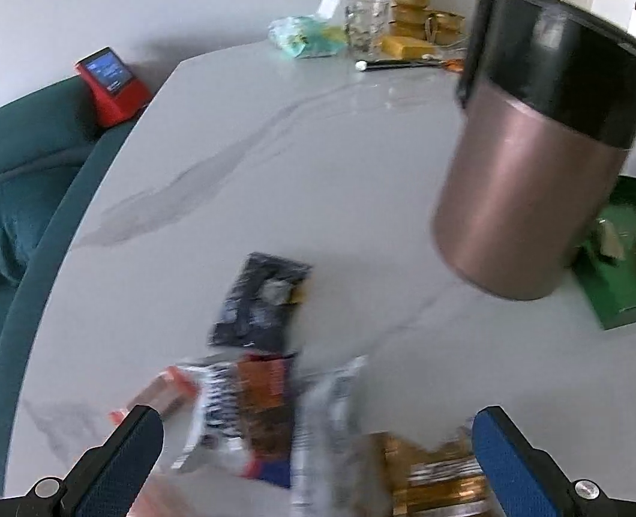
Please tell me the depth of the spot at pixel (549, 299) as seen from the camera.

11.5 in

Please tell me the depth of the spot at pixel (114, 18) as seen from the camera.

29.3 in

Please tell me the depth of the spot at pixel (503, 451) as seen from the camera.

3.2 in

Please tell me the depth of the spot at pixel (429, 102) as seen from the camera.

21.9 in

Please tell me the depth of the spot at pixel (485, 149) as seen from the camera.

9.5 in

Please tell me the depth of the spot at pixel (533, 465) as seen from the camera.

2.7 in

